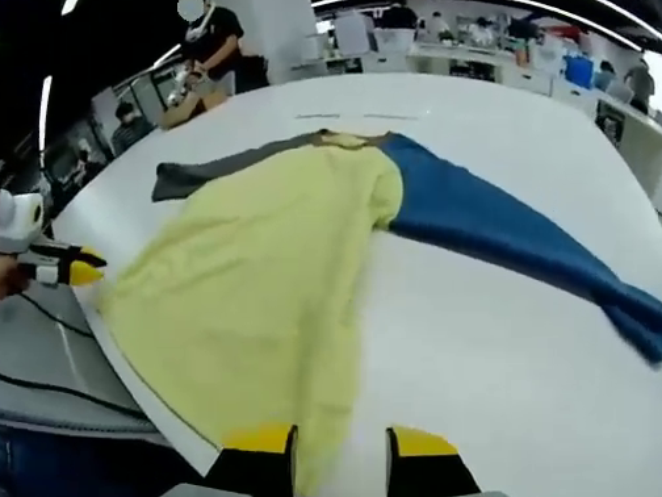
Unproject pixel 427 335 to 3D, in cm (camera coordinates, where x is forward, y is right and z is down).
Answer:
(15.7, 5.9, 5.2)

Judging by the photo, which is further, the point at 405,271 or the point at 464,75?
the point at 464,75

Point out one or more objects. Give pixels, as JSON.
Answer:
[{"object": "cable", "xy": [33, 385]}]

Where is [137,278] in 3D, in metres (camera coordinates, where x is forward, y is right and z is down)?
(0.287, -0.242, 0.026)

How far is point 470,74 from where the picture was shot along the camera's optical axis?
11.397ft

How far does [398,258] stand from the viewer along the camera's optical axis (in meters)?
0.20

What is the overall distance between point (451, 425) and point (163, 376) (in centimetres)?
21.5

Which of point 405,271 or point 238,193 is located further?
point 238,193

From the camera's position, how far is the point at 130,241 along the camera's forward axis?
14.73 inches

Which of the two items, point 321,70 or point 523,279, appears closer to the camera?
point 523,279

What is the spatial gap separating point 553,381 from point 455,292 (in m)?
0.09

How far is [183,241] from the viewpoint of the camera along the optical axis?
0.987ft

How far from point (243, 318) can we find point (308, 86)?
1003 millimetres

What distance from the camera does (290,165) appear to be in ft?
1.17

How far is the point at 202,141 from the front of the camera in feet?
2.27

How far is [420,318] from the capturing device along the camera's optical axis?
0.544ft

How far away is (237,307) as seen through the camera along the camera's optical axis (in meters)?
0.21

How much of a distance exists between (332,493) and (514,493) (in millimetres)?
101
